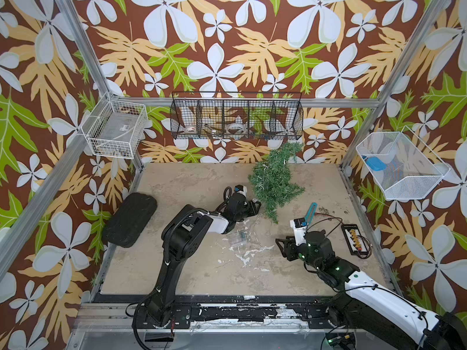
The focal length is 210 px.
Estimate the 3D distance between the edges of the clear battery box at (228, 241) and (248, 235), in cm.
9.4
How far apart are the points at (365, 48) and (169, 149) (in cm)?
98.1
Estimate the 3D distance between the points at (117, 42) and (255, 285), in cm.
105.0
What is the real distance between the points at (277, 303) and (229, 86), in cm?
88.7
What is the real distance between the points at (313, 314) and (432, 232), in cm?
48.7
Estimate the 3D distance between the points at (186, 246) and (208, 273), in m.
0.355
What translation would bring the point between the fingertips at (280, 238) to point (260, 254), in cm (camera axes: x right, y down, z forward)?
-7.0, 8.2, 6.3
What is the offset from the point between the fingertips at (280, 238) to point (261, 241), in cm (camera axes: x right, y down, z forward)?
-6.1, 3.8, 10.4
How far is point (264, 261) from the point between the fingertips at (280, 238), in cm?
13.0
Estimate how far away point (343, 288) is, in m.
0.583
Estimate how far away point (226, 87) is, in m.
0.916
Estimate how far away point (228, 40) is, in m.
0.778
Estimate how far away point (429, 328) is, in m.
0.428
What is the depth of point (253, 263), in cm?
88.0
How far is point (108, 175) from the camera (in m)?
0.962
